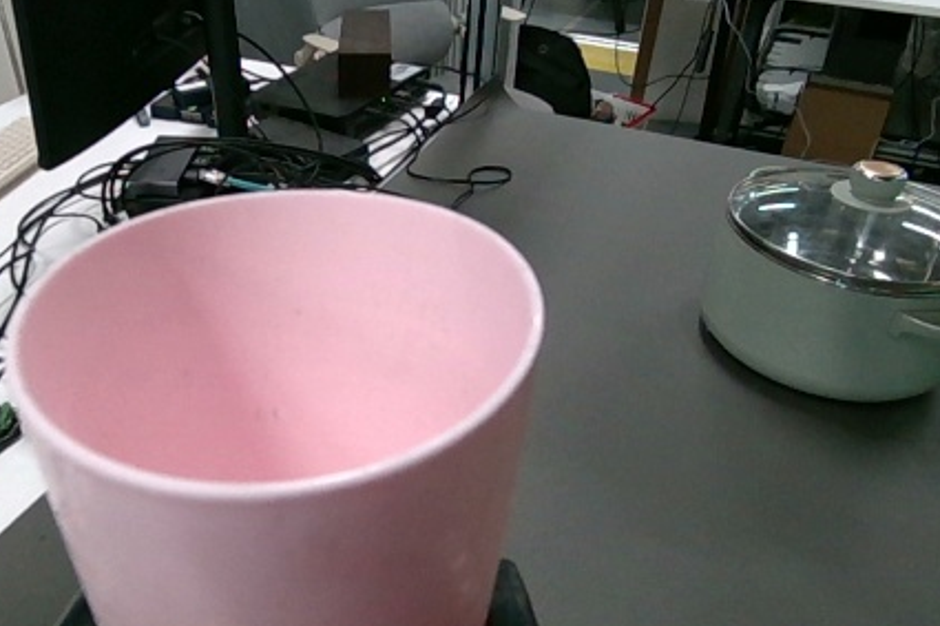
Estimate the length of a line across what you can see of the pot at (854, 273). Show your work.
True size: about 21.7 cm
Opposite edges: (815, 392), (888, 165)
Apparent size = sqrt((888 - 815)^2 + (392 - 165)^2) = 238 px
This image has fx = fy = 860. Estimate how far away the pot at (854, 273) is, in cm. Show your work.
Depth = focal length * true size / apparent size = 860 * 21.7 / 238 = 78.4 cm
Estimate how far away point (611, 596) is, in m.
0.632
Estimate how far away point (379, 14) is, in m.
1.415
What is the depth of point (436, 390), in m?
0.152
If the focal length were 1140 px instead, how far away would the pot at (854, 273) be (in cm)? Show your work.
Depth = focal length * true size / apparent size = 1140 * 21.7 / 238 = 103.9 cm
